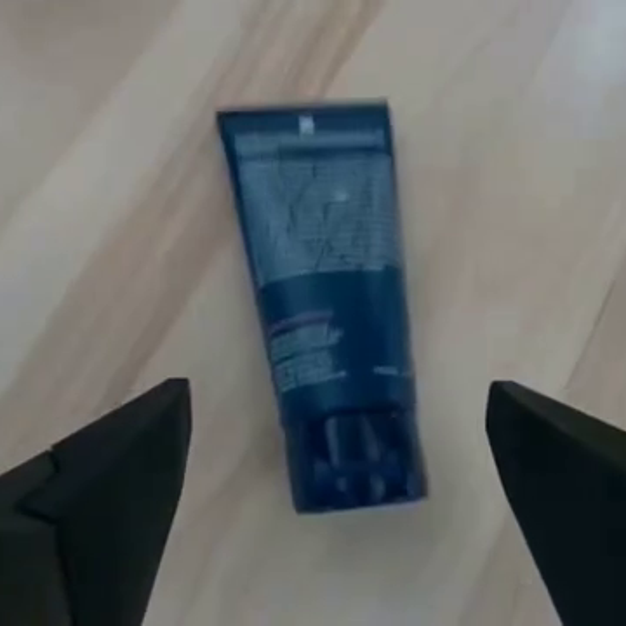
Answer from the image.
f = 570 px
What's the overall length of the dark blue tube?
A) 0.054 m B) 0.094 m C) 0.291 m D) 0.166 m
Answer: B
Not the length, the width: how wide is the dark blue tube?
A) 0.034 m B) 0.016 m C) 0.072 m D) 0.154 m
Answer: A
Depth reading at the dark blue tube?
A) 0.128 m B) 0.305 m C) 0.083 m D) 0.197 m
Answer: A
